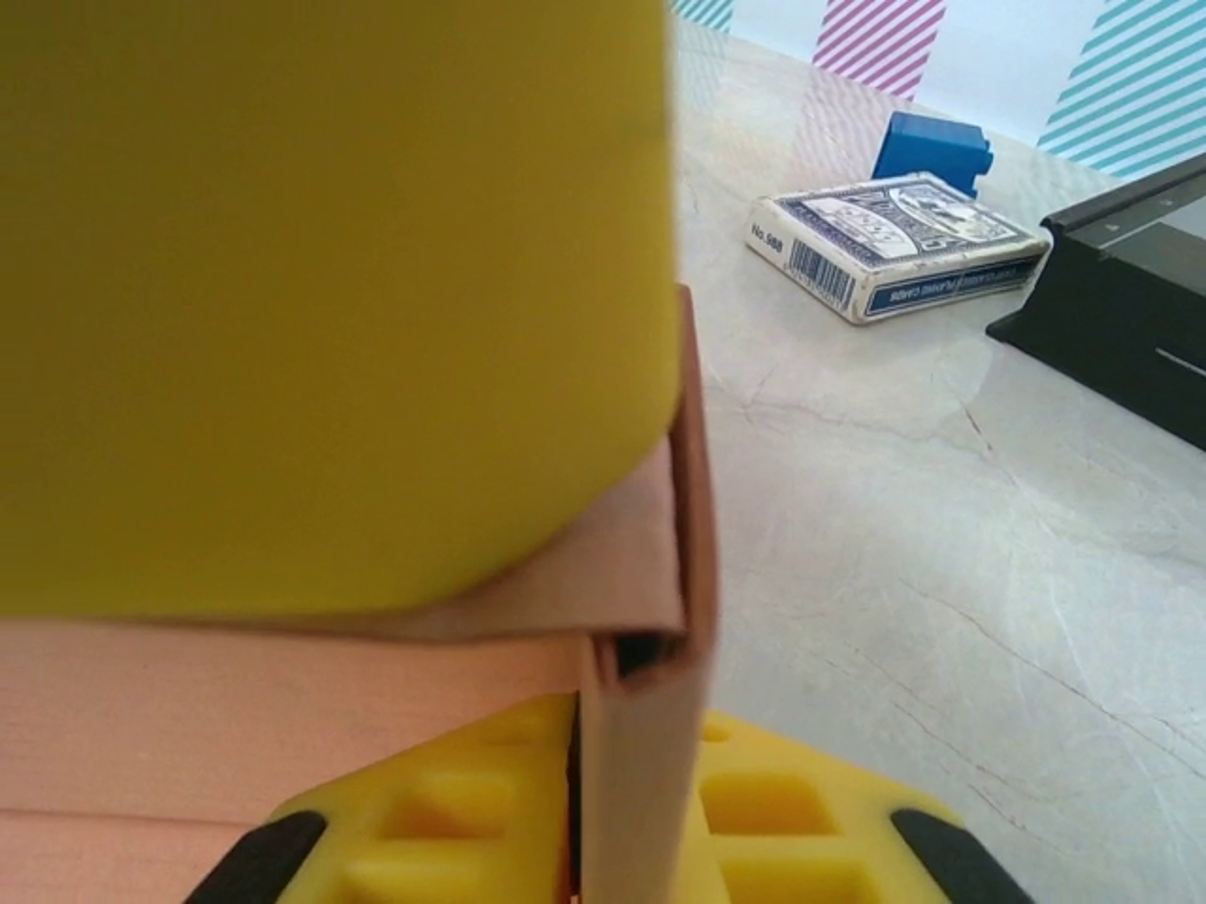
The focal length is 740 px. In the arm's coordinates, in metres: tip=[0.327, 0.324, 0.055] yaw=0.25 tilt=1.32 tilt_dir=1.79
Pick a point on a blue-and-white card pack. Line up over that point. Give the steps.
Blue-and-white card pack: at (897, 240)
Where the gripper would land: (580, 866)
Offset right in the image ≈ 0.107 m
Offset up in the image ≈ 0.198 m
Image right, in the arm's axes = (cos(yaw), sin(yaw)) = (cos(0.25), sin(0.25)) = (0.969, 0.247)
Image up, in the arm's axes = (-sin(yaw), cos(yaw)) = (-0.247, 0.969)
Move = offset right * image right + offset up * image up = 0.107 * (0.969, 0.247) + 0.198 * (-0.247, 0.969) = (0.055, 0.218) m
Goal = tip + move = (0.327, 0.324) + (0.055, 0.218) = (0.382, 0.542) m
Distance to move = sqrt(0.055^2 + 0.218^2) = 0.225 m
Lined up already (within 0.02 m)? 0.225 >= 0.02, so no
